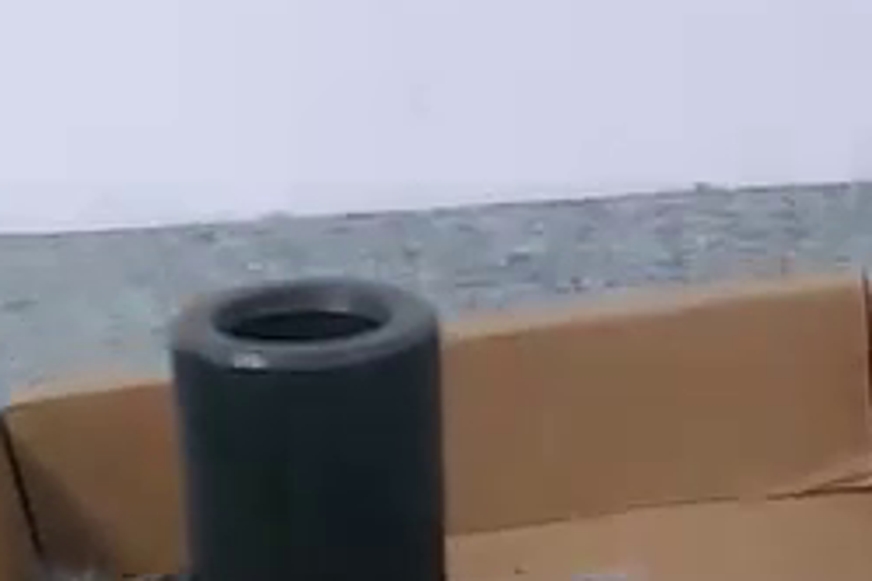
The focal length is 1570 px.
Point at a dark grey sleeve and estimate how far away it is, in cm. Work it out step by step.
Location: (302, 526)
Edge pixels: (186, 560), (441, 544)
Size in the image = √((441 − 186)² + (560 − 544)²) = 256 px
Actual size ≈ 1.8 cm
Depth = focal length × actual size ÷ size in the image = 1570 × 1.8 ÷ 256 = 11.0 cm
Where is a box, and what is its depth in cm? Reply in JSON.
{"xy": [684, 397], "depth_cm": 27.5}
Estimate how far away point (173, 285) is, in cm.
41.6
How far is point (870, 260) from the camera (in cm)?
36.2
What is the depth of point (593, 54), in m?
0.41
